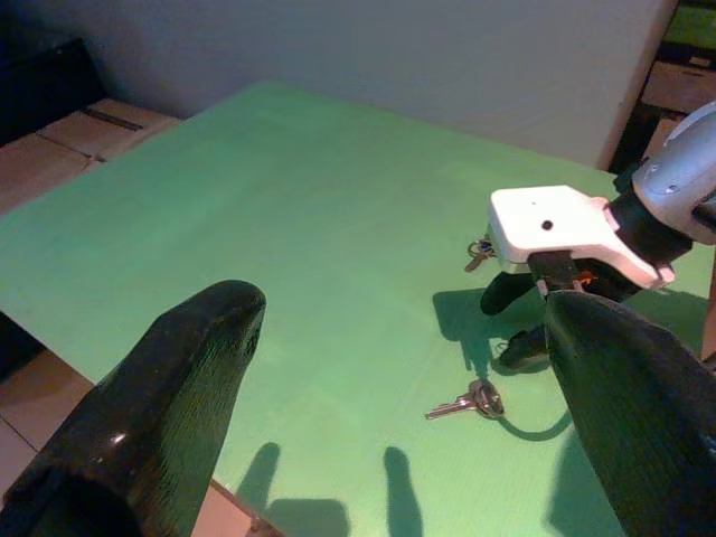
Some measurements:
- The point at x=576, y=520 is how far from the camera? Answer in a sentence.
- The image puts the point at x=576, y=520 at a depth of 25.2 cm.
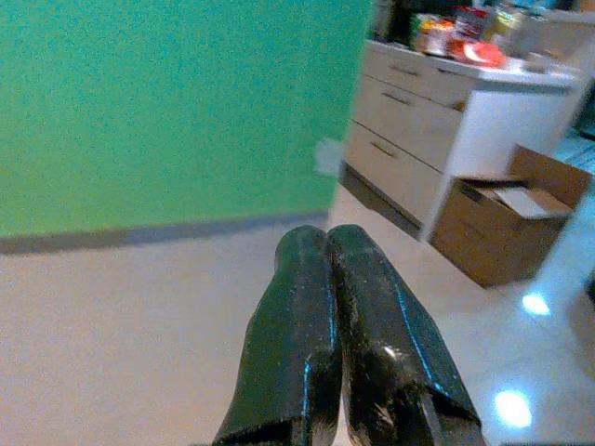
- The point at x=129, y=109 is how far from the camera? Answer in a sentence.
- The image puts the point at x=129, y=109 at a depth of 34.6 cm.
